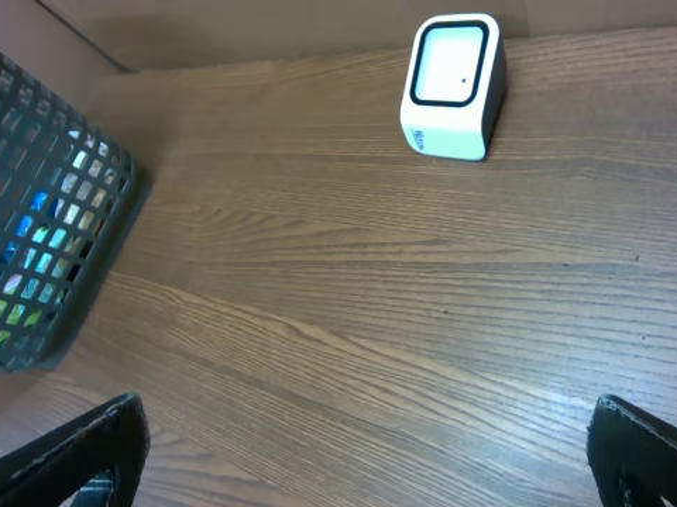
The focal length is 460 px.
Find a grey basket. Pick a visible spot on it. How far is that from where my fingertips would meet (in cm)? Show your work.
Where the fingertips would meet: at (364, 418), depth ≈ 9.5 cm
Grey basket: at (33, 189), depth ≈ 56.6 cm
Forward = object depth − fingertip depth = 56.6 − 9.5 = 47.1 cm
Right of the fingertips ≈ -41.5 cm
Down from the fingertips ≈ -11.2 cm
Total distance = √(forward² + right² + down²) = √(47.1² + (-41.5)² + (-11.2)²) = 63.8 cm
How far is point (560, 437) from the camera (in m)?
0.363
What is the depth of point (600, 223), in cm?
40.9
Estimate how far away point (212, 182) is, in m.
0.664
